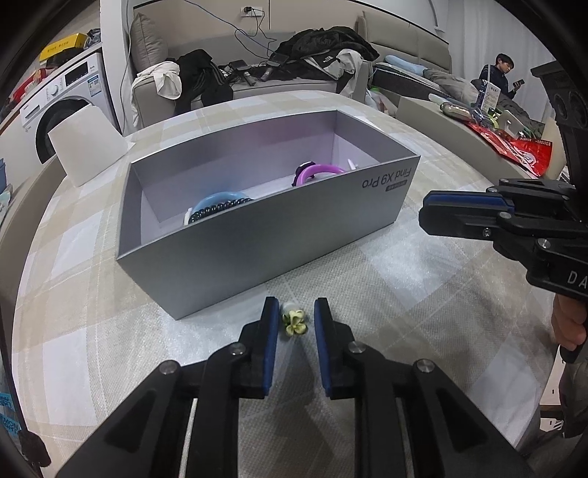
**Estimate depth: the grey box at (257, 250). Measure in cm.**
11.3 cm.

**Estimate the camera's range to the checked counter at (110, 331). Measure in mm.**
110 mm.

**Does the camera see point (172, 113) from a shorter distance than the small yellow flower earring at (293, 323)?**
No.

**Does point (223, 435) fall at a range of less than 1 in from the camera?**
No.

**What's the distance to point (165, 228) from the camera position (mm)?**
164 mm.

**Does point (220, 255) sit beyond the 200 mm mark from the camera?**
No.

